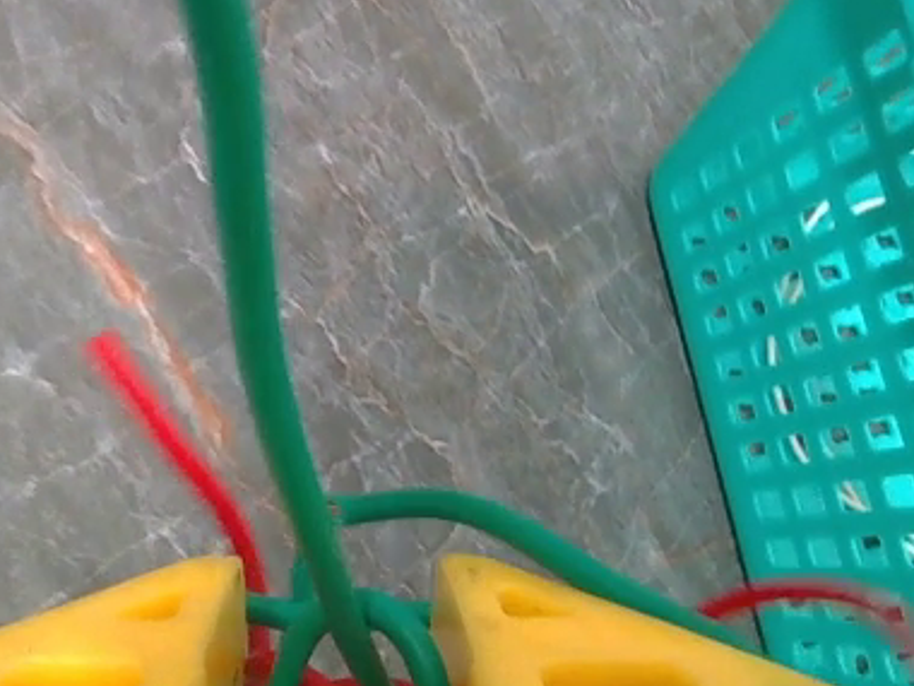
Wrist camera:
Can you tell me which way the gripper should slide sideways to avoid the teal basket near <879, 200>?
left

Can you tell me whether moving the gripper 200 mm forward would leave its fingertips short of the teal basket near <879, 200>? (yes/no)
no

